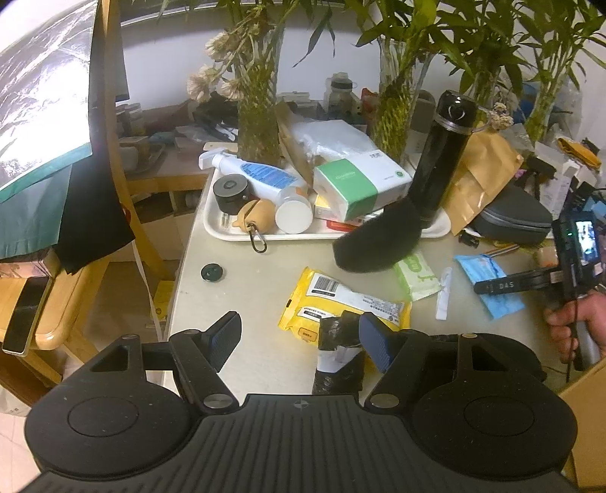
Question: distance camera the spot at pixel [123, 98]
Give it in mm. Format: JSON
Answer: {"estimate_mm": 541}

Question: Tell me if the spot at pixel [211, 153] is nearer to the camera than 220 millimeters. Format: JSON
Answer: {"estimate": false}

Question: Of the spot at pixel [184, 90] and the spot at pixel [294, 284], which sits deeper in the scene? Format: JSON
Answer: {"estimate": "spot at pixel [184, 90]"}

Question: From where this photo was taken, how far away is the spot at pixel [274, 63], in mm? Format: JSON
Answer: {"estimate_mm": 408}

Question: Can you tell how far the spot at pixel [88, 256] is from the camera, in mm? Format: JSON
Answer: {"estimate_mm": 399}

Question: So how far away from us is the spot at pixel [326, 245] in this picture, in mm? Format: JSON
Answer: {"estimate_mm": 424}

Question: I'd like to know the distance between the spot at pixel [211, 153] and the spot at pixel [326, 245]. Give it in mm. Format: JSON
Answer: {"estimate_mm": 304}

